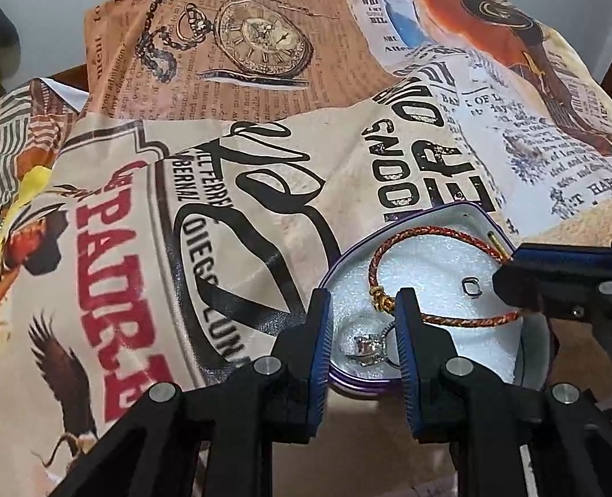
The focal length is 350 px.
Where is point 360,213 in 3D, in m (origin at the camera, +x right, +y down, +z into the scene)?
(0.029, -0.019, 0.184)

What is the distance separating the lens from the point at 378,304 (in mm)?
139

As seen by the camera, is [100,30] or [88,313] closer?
[88,313]

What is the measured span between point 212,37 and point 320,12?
0.21m

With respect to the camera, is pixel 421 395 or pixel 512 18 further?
pixel 512 18

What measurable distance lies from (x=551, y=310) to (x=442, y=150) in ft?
0.49

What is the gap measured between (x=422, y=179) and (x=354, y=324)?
4.09 inches

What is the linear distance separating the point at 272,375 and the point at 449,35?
1.851 feet

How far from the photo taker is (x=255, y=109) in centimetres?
33.5

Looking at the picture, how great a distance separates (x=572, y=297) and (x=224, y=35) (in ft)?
1.34

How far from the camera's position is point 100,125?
0.945 feet

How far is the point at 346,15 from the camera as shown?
0.47 metres

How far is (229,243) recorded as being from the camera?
0.559 feet

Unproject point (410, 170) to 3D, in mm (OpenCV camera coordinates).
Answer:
(62, -46, 197)

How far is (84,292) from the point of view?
0.484ft

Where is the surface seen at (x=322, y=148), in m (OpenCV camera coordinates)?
(0.011, -0.072, 0.248)

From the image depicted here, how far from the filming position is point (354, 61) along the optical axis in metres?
0.41

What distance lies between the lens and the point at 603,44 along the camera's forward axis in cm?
121.4

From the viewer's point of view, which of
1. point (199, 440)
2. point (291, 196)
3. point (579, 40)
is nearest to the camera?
point (199, 440)

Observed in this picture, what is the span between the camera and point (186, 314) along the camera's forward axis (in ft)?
0.52

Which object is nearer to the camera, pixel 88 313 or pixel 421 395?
pixel 421 395

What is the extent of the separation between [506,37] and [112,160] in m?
0.57

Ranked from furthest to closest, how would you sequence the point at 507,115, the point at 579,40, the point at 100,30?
the point at 579,40
the point at 100,30
the point at 507,115
